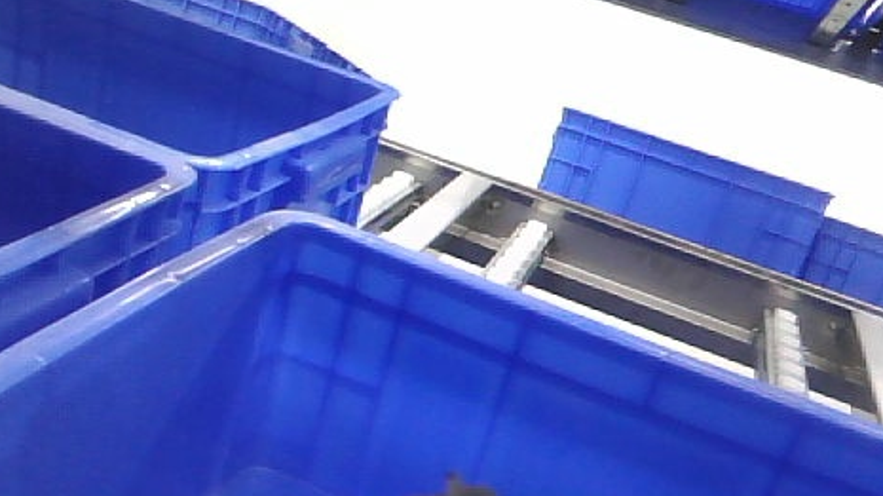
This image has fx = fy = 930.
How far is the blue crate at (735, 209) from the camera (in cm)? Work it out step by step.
Actual span: about 42.0 cm
Edges: (553, 148), (813, 235)
Apparent span = sqrt((813 - 553)^2 + (235 - 148)^2) = 274 px
Depth = focal length * actual span / apparent span = 930 * 42.0 / 274 = 142.6 cm
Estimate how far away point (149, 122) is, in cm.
85.7
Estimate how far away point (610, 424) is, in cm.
47.2
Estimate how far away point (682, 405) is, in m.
0.457
